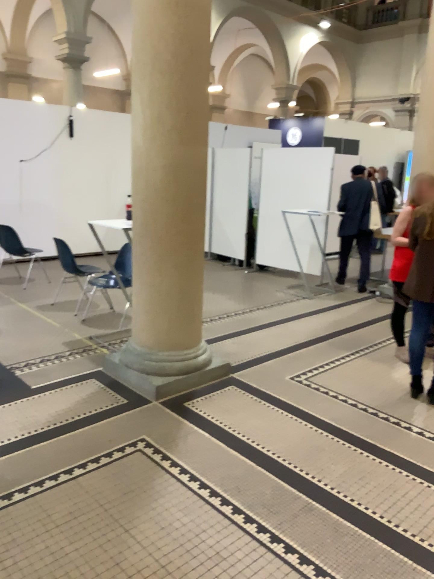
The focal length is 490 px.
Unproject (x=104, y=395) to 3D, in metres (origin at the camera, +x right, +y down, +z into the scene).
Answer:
(-0.79, 0.75, 3.38)

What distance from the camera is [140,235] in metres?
3.37

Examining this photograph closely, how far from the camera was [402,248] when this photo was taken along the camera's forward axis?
3928 millimetres

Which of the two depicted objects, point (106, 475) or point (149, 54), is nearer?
point (106, 475)

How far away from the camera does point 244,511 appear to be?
90.6 inches

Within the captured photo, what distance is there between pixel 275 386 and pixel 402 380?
3.48 ft

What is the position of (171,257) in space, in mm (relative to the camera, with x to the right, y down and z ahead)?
(-322, -209, 3387)

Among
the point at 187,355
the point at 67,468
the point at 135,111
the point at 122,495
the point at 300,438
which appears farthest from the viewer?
the point at 187,355

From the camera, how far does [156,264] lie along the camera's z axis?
133 inches

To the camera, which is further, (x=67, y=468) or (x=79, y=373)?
(x=79, y=373)

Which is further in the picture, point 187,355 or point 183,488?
point 187,355

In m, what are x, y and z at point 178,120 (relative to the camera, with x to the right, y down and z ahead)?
(-0.26, -1.10, 3.17)

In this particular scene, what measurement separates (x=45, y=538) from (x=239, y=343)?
102 inches

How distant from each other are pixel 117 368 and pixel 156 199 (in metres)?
1.28

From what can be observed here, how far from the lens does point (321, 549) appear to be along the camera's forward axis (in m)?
2.10

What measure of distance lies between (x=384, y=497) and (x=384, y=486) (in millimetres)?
99

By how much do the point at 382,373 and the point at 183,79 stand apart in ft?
8.91

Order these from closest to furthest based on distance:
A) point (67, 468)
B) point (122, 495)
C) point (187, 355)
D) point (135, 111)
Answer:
1. point (122, 495)
2. point (67, 468)
3. point (135, 111)
4. point (187, 355)

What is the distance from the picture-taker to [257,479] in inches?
99.9

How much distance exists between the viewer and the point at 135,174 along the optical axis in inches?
128

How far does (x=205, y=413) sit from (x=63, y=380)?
3.76 feet

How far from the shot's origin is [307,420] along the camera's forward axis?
318 centimetres

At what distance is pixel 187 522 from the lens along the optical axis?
87.6 inches
